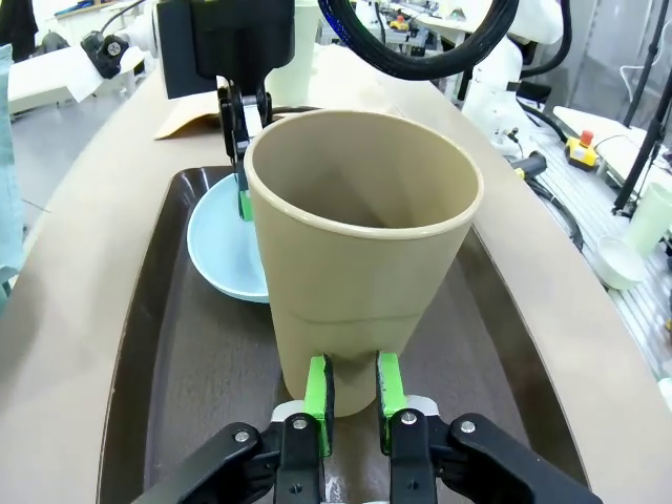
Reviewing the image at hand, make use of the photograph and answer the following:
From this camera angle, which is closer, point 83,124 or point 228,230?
point 228,230

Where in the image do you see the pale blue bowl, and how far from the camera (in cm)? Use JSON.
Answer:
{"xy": [226, 247], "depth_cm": 28.1}

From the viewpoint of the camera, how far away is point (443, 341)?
0.903 ft

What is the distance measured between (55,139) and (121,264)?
2.83 meters

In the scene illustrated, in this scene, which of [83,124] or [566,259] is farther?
[83,124]

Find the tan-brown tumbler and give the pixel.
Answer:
(361, 263)

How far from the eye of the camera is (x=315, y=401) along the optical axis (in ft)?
0.36

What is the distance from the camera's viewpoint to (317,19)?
0.46 meters

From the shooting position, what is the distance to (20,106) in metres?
0.74

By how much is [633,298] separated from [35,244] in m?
0.88

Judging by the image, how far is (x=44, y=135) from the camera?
225.8 cm

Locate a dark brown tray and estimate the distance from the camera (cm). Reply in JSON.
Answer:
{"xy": [179, 368], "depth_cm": 24.0}

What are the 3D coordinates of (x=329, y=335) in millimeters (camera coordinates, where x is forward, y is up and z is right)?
(128, -26, -1)

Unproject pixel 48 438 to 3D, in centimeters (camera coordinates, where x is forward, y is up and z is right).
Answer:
(18.5, -12.2, -19.3)

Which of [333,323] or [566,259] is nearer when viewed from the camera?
[333,323]

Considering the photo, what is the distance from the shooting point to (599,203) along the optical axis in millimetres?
744

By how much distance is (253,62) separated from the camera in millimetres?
196

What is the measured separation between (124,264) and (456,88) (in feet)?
8.64

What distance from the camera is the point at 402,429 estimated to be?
0.306 feet

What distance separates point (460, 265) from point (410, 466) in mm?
276
